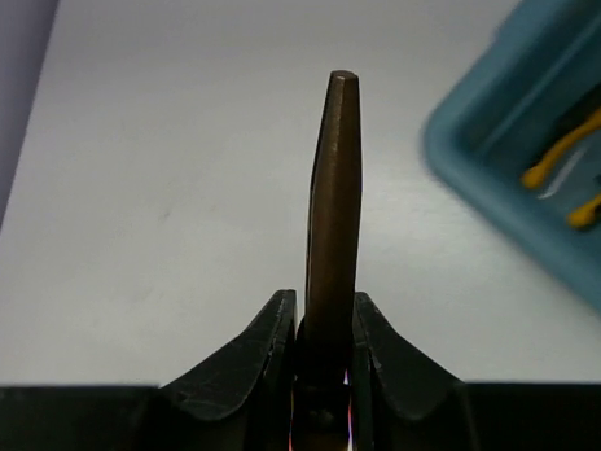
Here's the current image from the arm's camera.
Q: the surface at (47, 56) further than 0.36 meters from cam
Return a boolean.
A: True
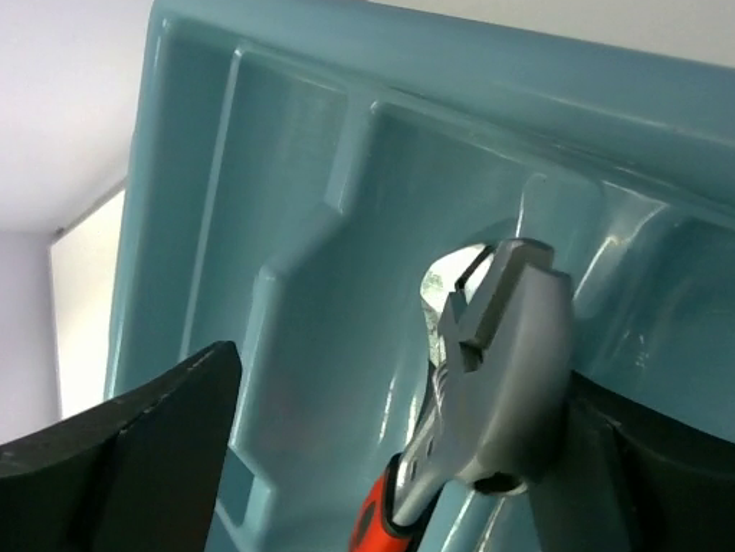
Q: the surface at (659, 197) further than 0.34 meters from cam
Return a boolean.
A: False
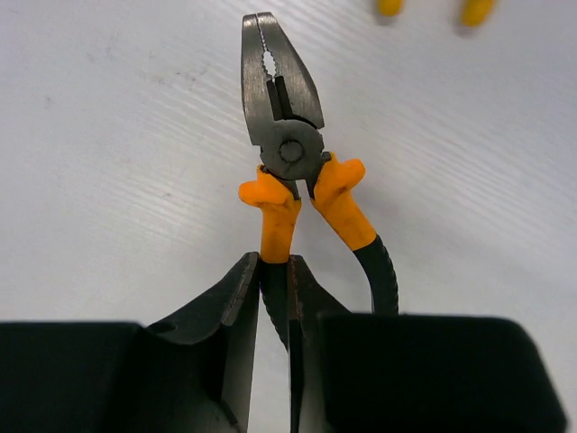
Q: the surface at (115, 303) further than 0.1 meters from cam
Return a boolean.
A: True
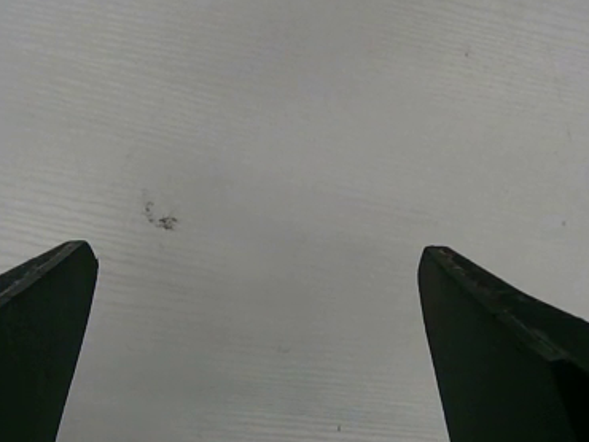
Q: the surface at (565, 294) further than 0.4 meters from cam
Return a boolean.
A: False
